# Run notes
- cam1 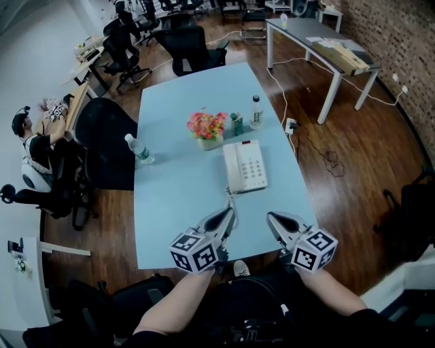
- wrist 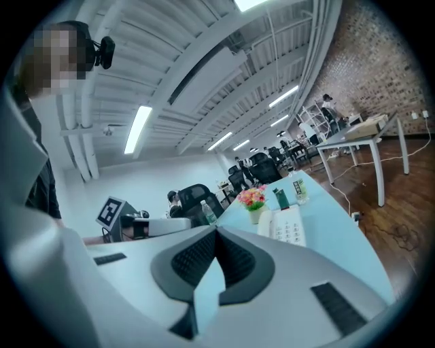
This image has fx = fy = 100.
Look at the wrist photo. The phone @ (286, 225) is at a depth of 30 cm.
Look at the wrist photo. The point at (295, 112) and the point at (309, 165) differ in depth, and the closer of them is the point at (309, 165).
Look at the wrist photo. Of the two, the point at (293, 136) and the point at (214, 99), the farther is the point at (293, 136).
